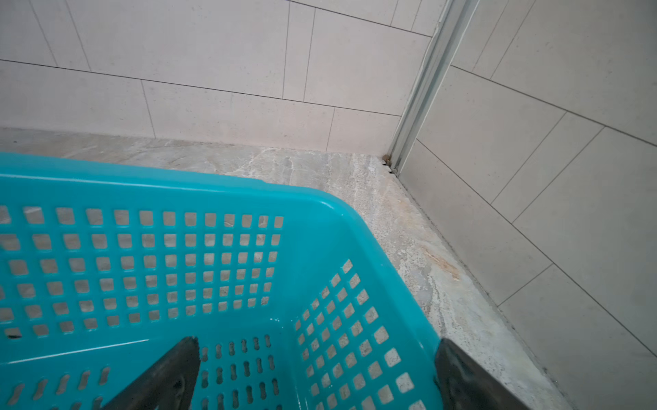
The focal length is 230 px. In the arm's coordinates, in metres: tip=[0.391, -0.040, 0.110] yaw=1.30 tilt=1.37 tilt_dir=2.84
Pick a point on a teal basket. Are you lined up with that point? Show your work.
Teal basket: at (340, 342)
Spot straight below the gripper: below the image
Error right in the image ≈ 0.030 m
Error up in the image ≈ 0.042 m
Image right, in the arm's axes = (cos(yaw), sin(yaw)) = (cos(1.30), sin(1.30)) = (0.267, 0.964)
Image up, in the arm's axes = (-sin(yaw), cos(yaw)) = (-0.964, 0.267)
Move = error right × image right + error up × image up = 0.030 × (0.267, 0.964) + 0.042 × (-0.964, 0.267) = (-0.032, 0.040) m
Target = tip + move = (0.391, -0.040) + (-0.032, 0.040) = (0.359, 0.000) m
Distance to move = √((-0.032)² + 0.040²) = 0.051 m
Lined up (within 0.02 m)? 0.051 ≥ 0.02, so no
